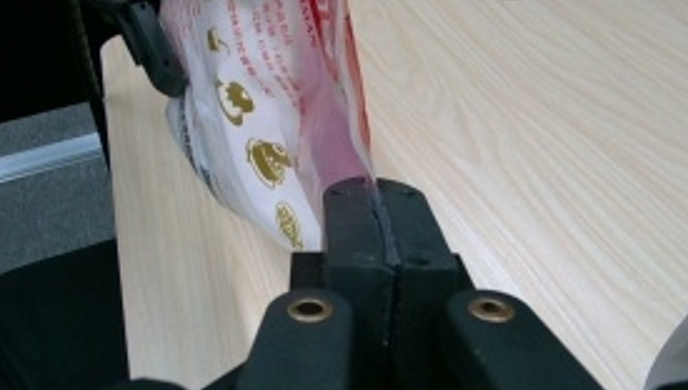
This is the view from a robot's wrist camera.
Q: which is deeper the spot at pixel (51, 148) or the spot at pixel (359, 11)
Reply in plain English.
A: It's the spot at pixel (51, 148).
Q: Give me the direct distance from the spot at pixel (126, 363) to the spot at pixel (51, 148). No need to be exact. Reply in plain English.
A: Roughly 1.15 m in a straight line.
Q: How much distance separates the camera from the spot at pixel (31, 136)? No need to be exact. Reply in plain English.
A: Around 1.37 m.
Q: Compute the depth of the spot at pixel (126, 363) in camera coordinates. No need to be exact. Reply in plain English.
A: The camera is 0.37 m from the spot at pixel (126, 363).
